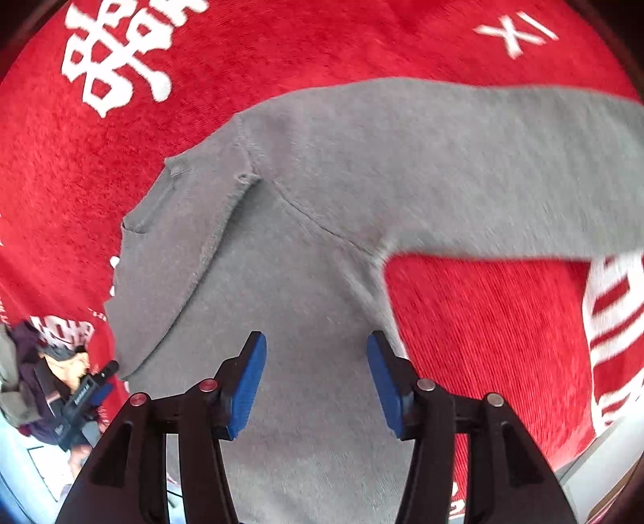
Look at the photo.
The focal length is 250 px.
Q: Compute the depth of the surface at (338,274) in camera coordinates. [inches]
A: about 5.8 in
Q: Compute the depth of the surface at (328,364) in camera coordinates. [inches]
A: about 5.6 in
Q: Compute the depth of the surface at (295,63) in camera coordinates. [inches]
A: about 7.2 in
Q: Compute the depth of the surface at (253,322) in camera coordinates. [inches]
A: about 6.7 in
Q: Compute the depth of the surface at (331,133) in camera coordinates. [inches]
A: about 6.0 in
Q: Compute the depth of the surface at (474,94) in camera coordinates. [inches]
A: about 4.6 in
